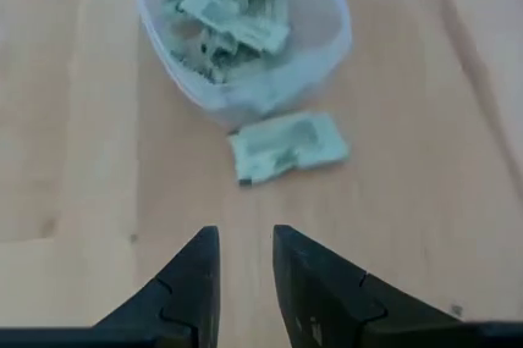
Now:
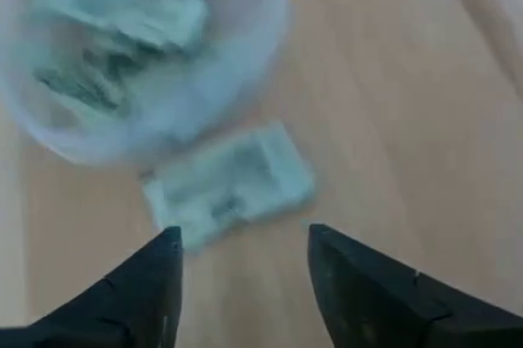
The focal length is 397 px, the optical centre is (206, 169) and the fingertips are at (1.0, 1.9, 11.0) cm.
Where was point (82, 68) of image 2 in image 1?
[199, 55]
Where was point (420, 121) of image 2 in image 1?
[423, 122]
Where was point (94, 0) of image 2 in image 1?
[215, 13]
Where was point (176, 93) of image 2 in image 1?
[259, 82]
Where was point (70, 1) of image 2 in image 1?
[201, 10]
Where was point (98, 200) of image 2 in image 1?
[196, 145]
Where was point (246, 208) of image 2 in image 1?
[300, 161]
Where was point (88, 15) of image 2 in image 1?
[210, 21]
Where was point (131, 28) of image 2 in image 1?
[238, 35]
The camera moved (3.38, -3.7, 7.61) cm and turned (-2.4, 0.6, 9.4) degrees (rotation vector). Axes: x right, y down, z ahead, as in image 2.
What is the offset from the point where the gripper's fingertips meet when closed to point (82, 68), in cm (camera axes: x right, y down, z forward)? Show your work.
Match in image 1: (199, 55)
Lens distortion: small
Corrected for the turn = (199, 55) rotated by (2.4, -0.6, -9.4) degrees = (175, 40)
Disparity in x = 175 - 82 = 93 px
Pixels from centre = 175 - 206 = -31 px
Depth = (focal length * move right - pixels from centre * move ahead) / disparity = (397 * 3.38 - (-31) * 7.61) / 93 = (1341.86 - (-235.91)) / 93 = 1577.77 / 93 = 17.0 cm
Right of the camera = (x - centre x) * depth / focal length = (82 - 206) * 17.0 / 397 = -5.3 cm
Down from the camera = (y - centre y) * depth / focal length = (68 - 169) * 17.0 / 397 = -4.3 cm
Offset = (right, down, depth) - fingertips = (-5.3, -4.3, 17.0) - (1.0, 1.9, 11.0) = (-6.3, -6.2, 6.0) cm
Would closing now pinch that exact spot? no
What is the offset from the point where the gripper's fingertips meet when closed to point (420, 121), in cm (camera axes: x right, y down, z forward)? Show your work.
Match in image 1: (423, 122)
Lens distortion: small
Corrected for the turn = (423, 122) rotated by (2.4, -0.6, -9.4) degrees = (407, 71)
Disparity in y = 71 - 121 = -50 px
Pixels from centre = 71 - 169 = -98 px
Depth = (focal length * move down - pixels from centre * move ahead) / disparity = (397 * (-3.7) - (-98) * 7.61) / (-50) = (-1468.9 - (-745.78)) / (-50) = -723.12 / (-50) = 14.5 cm
Right of the camera = (x - centre x) * depth / focal length = (420 - 206) * 14.5 / 397 = 7.8 cm
Down from the camera = (y - centre y) * depth / focal length = (121 - 169) * 14.5 / 397 = -1.8 cm
Offset = (right, down, depth) - fingertips = (7.8, -1.8, 14.5) - (1.0, 1.9, 11.0) = (6.8, -3.7, 3.5) cm
Would closing now pinch that exact spot? no
